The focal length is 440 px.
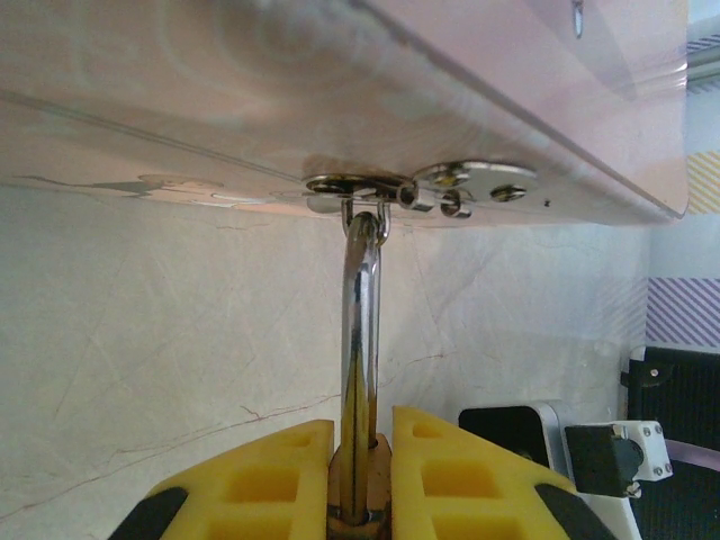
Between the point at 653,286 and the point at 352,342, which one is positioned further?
the point at 653,286

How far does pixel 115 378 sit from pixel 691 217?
72.0 cm

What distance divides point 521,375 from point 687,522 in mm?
287

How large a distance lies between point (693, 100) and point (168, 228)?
765 mm

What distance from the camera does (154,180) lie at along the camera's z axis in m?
0.079

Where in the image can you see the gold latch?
(419, 194)

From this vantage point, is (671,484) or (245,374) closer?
(245,374)

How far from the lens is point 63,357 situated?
89 mm

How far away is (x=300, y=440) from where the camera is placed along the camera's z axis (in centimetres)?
7.7

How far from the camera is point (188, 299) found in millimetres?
109

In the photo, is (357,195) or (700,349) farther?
(700,349)

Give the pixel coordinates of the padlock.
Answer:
(358, 478)

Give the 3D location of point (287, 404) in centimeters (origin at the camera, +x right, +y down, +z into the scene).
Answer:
(-2.0, 4.0, 13.2)

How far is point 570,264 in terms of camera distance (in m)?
0.327

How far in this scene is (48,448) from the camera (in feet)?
0.286

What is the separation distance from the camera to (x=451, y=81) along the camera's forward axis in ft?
0.134

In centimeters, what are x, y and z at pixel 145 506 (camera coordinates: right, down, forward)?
(-2.8, 3.1, 5.8)

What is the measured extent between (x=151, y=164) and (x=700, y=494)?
511mm

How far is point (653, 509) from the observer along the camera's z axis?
1.340 ft
